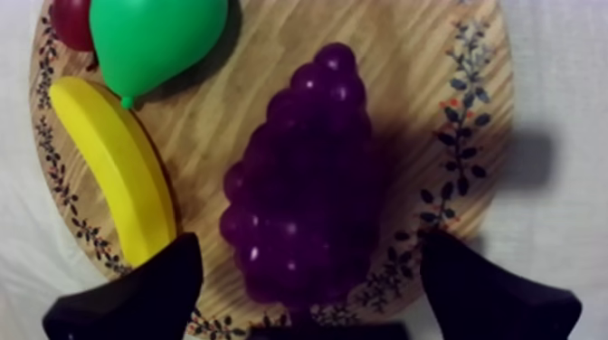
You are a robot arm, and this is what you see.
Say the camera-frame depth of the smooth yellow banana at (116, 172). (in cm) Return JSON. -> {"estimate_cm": 17.2}
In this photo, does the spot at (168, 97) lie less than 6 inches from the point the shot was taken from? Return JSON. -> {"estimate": false}
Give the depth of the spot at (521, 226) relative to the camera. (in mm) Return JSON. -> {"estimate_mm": 161}
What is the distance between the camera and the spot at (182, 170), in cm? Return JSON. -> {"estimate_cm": 20.3}
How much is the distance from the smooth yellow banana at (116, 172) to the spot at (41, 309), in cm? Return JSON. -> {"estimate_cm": 30.8}
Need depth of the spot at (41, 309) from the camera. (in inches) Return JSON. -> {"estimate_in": 12.3}
